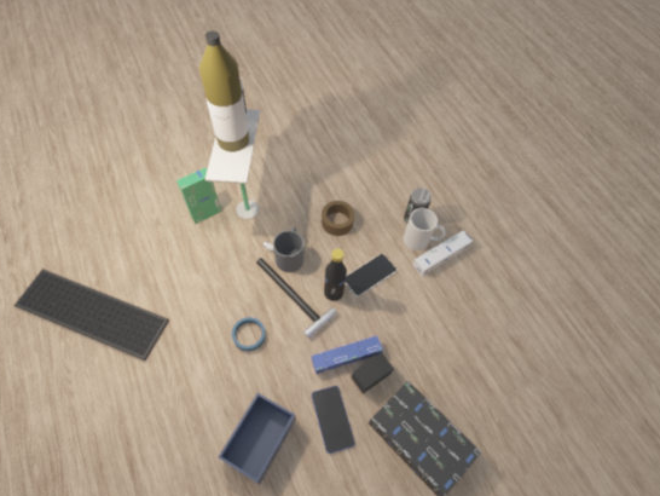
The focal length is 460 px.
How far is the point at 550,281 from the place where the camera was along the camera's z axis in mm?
1424

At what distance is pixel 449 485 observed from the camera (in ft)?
3.499

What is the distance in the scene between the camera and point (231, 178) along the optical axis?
118.3 centimetres

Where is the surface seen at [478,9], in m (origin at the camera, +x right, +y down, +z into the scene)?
(0.667, -1.075, 2.121)

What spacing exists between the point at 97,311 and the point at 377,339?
80.1 cm

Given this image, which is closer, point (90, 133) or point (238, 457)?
point (238, 457)

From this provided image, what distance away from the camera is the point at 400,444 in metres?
1.108

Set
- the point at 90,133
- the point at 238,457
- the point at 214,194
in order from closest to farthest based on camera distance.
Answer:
the point at 238,457, the point at 214,194, the point at 90,133

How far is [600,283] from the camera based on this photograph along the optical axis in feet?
4.681

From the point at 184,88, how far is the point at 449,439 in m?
1.539

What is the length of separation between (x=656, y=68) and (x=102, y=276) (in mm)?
2275

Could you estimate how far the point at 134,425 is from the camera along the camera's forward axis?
116.2 centimetres

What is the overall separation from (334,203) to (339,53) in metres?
0.800

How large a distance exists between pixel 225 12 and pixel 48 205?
45.12 inches

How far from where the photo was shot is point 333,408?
3.926 feet

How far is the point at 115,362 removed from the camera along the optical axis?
1243 mm

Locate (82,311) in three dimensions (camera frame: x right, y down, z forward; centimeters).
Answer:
(-70.7, 18.2, 129.8)

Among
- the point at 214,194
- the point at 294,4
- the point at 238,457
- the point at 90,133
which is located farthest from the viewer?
the point at 294,4

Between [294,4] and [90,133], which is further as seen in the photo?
[294,4]

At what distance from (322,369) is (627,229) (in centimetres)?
111.4

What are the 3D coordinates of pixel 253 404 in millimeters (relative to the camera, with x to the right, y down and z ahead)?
(-192, 391, 1135)

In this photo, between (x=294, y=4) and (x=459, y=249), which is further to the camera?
(x=294, y=4)

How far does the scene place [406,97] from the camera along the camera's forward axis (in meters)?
1.814
